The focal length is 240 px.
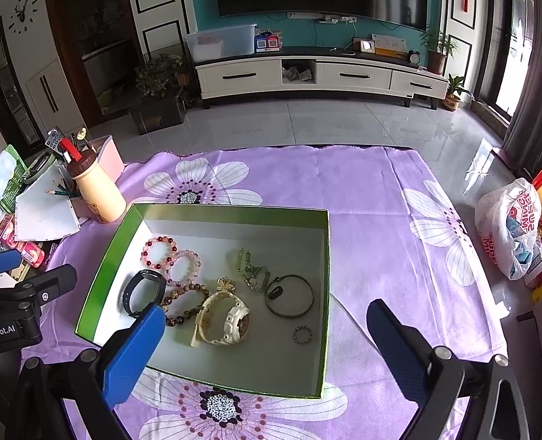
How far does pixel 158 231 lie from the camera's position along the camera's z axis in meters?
0.362

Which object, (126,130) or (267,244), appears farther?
(126,130)

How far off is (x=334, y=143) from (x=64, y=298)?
1376 mm

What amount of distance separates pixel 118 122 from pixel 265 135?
157.0 cm

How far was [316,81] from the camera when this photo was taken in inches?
61.12

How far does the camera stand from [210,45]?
1328mm

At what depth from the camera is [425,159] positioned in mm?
1226

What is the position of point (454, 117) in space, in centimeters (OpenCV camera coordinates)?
(174.5, -100.9, 166.4)

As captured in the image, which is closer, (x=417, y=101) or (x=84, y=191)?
(x=84, y=191)

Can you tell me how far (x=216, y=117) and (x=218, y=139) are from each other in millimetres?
325

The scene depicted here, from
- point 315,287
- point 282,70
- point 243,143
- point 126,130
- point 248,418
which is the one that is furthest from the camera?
point 126,130

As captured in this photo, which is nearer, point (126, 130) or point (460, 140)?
point (460, 140)

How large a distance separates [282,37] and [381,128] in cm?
104.4

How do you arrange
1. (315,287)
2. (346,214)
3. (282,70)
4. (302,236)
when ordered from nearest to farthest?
(315,287)
(302,236)
(346,214)
(282,70)

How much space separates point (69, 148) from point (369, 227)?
0.523 m

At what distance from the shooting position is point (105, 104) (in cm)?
224.0

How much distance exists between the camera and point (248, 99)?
171.0 cm

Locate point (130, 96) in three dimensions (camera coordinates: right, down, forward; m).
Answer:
(-1.722, -1.551, 2.354)

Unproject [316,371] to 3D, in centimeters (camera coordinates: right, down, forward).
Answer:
(4.9, 16.0, 21.9)

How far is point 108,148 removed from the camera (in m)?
0.441

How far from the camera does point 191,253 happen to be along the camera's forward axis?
334 millimetres

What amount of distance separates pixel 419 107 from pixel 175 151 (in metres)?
2.045

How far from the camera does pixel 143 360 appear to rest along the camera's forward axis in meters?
0.080
